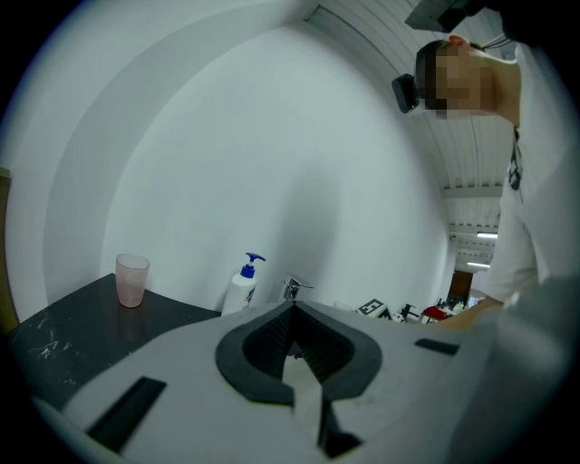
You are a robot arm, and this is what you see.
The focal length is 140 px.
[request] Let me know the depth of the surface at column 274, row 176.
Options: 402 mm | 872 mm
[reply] 402 mm
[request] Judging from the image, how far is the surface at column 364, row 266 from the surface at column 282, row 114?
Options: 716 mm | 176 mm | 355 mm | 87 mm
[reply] 716 mm
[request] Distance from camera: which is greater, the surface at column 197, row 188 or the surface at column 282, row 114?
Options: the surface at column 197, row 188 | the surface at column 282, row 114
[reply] the surface at column 282, row 114
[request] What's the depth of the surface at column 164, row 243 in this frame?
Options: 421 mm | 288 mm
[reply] 288 mm
